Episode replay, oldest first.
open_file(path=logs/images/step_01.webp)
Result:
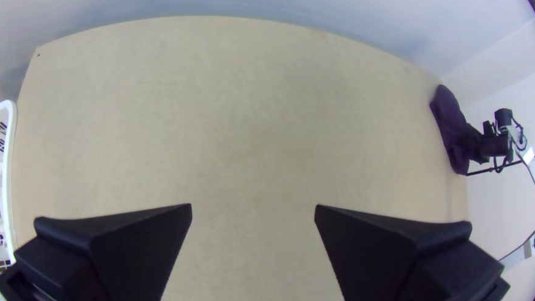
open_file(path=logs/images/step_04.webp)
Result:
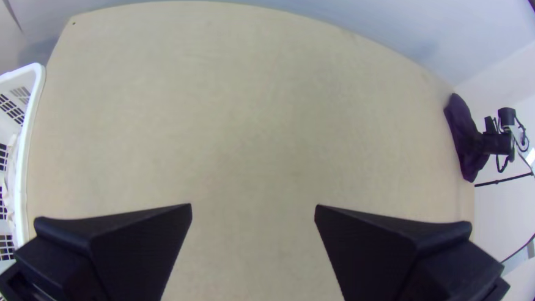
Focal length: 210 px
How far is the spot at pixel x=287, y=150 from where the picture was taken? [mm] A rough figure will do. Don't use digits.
Two hundred eighty millimetres

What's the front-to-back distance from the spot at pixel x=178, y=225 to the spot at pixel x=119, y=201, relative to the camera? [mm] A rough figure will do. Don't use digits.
One hundred fourteen millimetres

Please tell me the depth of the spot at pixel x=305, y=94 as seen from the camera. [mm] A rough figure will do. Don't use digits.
Three hundred eleven millimetres

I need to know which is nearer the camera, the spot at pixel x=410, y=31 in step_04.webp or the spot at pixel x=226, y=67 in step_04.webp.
The spot at pixel x=226, y=67 in step_04.webp

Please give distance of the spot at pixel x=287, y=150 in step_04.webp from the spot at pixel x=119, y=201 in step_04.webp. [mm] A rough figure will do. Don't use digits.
Two hundred twenty-three millimetres

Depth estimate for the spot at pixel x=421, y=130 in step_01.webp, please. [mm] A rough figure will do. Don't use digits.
Four hundred twenty-eight millimetres

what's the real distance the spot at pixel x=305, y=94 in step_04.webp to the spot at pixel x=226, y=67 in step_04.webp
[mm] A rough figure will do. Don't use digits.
One hundred twenty-four millimetres

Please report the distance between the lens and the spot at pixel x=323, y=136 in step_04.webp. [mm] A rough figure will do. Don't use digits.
Three hundred three millimetres

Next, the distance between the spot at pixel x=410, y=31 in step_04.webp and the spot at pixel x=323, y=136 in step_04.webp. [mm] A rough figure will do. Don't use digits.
Five hundred sixty-four millimetres

